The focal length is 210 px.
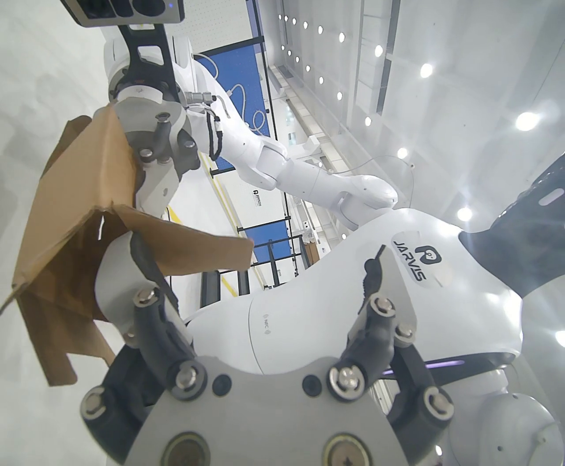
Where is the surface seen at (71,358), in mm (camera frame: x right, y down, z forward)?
(-224, 138, 220)

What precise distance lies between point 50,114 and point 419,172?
5.207 m

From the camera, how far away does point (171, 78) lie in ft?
0.631

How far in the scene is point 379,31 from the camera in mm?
3667

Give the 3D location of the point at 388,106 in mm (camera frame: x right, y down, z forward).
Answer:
(2443, -2691, 4218)

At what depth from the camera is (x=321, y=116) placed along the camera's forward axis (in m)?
6.063

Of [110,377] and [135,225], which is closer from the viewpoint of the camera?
[110,377]

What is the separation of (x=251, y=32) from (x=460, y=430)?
3208mm

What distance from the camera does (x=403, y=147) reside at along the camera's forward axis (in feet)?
13.999

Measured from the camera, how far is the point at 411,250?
1.024ft

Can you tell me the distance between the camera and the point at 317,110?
6.119 meters

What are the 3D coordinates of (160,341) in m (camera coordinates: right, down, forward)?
(-0.036, 0.035, 0.069)

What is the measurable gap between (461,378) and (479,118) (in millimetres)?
4322

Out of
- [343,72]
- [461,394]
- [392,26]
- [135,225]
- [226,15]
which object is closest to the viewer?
[135,225]

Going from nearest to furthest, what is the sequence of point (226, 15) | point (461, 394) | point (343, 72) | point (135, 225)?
point (135, 225) < point (461, 394) < point (226, 15) < point (343, 72)

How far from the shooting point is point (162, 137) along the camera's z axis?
5.73 inches

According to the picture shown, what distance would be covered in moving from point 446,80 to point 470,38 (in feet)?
2.037

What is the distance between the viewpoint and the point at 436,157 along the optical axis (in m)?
3.737

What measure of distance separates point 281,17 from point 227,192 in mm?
5706

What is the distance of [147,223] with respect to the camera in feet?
0.329

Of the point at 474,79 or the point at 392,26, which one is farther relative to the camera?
the point at 392,26

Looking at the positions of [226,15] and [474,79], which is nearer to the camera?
[226,15]

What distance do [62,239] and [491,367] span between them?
0.451 metres
